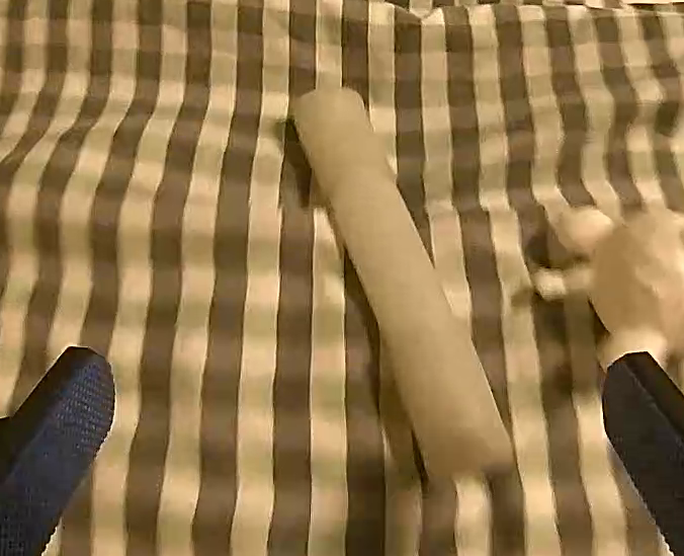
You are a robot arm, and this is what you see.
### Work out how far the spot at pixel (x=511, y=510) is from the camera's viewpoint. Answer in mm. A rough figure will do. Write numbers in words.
One hundred thirty-six millimetres.

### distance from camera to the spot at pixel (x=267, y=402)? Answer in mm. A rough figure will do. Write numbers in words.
One hundred forty-six millimetres.

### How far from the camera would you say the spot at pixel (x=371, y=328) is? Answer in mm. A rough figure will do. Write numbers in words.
One hundred fifty-four millimetres.

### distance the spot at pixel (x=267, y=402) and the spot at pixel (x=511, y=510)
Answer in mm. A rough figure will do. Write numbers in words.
Sixty-two millimetres.

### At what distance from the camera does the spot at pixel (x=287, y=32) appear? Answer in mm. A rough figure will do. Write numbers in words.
One hundred ninety-four millimetres.

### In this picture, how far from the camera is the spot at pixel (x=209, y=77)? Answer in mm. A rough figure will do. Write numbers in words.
One hundred eighty-eight millimetres.

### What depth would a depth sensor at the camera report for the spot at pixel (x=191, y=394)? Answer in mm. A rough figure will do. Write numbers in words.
One hundred forty-six millimetres.

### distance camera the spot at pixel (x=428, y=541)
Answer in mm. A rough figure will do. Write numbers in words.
One hundred thirty-three millimetres.

